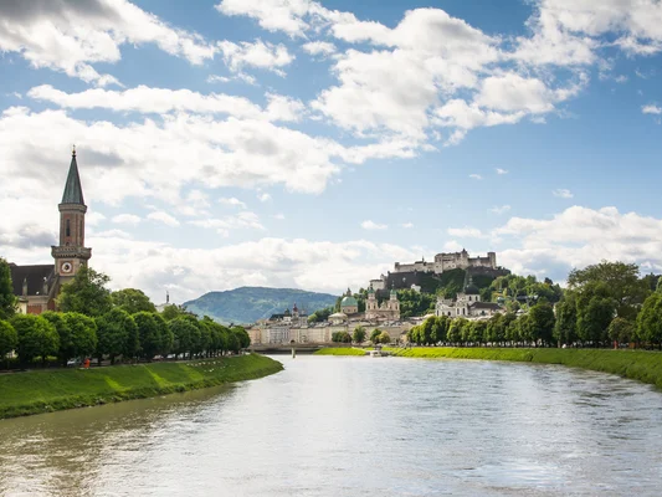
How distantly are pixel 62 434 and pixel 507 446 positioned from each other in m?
25.0

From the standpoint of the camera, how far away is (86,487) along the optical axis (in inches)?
1256

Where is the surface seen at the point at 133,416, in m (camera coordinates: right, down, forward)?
(-13.66, 11.65, 56.74)

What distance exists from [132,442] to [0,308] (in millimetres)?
37582

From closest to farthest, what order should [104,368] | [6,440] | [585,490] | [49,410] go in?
[585,490] < [6,440] < [49,410] < [104,368]

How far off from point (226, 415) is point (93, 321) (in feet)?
91.1

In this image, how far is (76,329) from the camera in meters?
74.5

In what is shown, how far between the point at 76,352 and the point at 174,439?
1260 inches

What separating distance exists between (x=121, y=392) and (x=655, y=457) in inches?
1877

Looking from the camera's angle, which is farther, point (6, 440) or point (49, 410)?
point (49, 410)

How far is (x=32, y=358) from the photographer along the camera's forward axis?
226 ft

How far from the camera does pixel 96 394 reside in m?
67.0

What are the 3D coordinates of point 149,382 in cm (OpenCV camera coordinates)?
(-1759, 1295, 7952)

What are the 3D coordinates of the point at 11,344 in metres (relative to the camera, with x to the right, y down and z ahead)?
(-24.87, 7.50, 63.96)

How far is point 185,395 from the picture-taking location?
77.4 metres

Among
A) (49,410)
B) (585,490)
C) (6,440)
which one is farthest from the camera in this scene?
(49,410)

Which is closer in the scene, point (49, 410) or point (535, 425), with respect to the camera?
point (535, 425)

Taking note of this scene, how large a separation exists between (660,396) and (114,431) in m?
40.4

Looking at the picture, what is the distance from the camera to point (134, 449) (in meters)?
41.4

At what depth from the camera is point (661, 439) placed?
4105 cm

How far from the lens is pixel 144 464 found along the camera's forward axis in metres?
37.2

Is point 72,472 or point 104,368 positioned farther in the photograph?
point 104,368

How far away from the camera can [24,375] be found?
63.3 m
